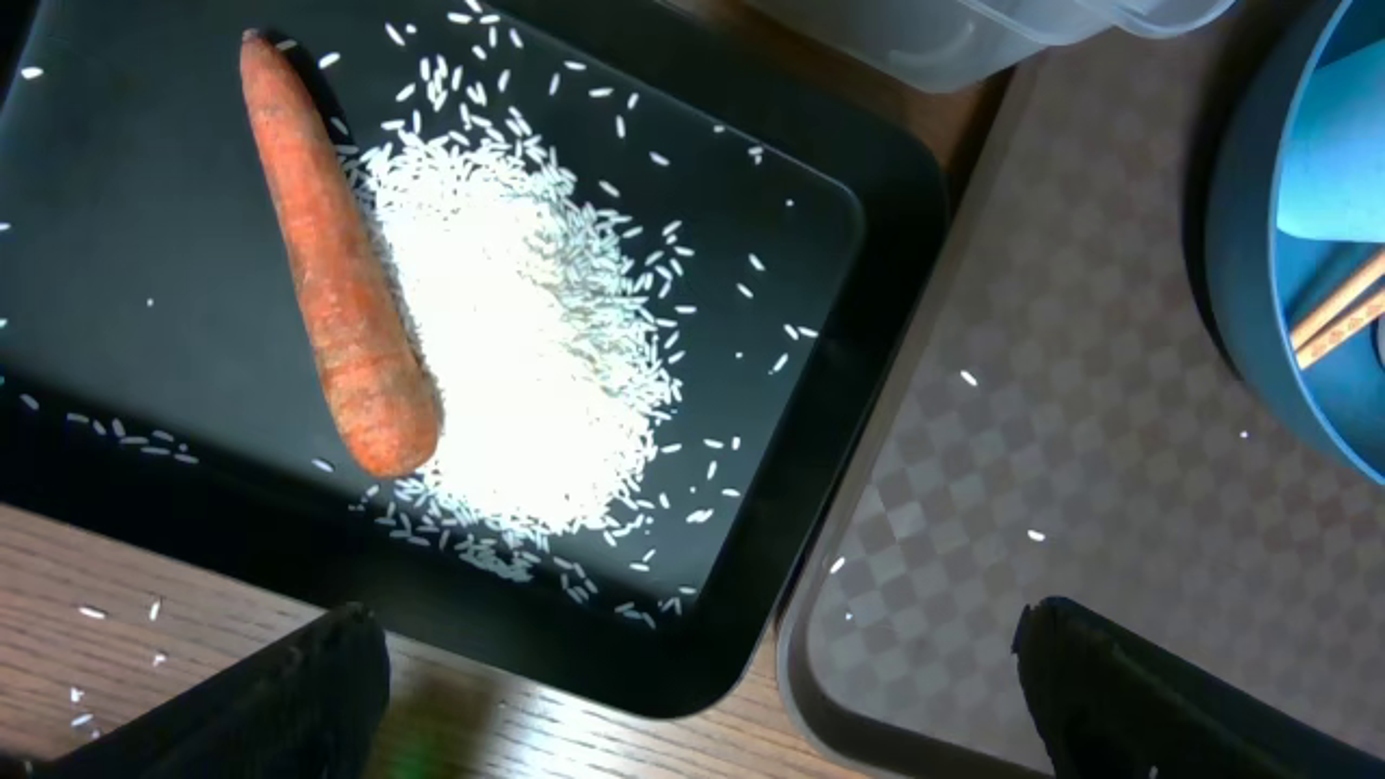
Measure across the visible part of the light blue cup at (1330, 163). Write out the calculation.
Physical size ≈ 5.5 cm
Opposite edges: (1330, 65), (1330, 239)
Size in pixels = 239 − 65 = 174 px
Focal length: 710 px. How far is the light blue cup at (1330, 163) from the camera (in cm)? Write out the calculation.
Depth = focal length × physical size ÷ size in pixels = 710 × 5.5 ÷ 174 = 22.4 cm
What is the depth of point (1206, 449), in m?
0.266
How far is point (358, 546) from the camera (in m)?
0.225
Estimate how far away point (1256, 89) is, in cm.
22.5
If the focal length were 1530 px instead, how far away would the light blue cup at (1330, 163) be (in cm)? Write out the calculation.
Depth = focal length × physical size ÷ size in pixels = 1530 × 5.5 ÷ 174 = 48.4 cm
